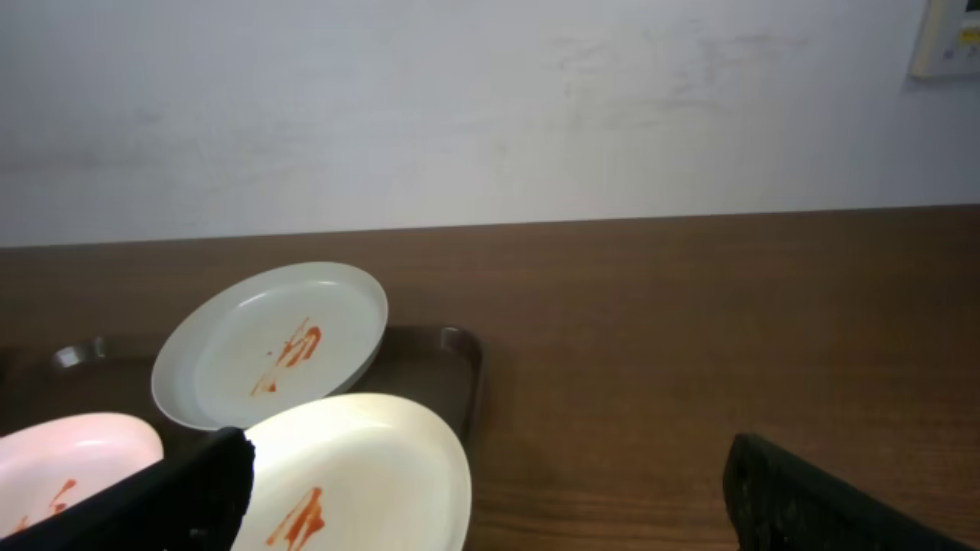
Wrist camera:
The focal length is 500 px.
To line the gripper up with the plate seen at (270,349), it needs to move 0.182 metres left.
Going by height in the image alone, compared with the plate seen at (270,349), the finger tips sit lower.
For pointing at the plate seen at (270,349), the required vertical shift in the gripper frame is down.
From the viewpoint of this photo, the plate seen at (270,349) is 0.413 metres away.
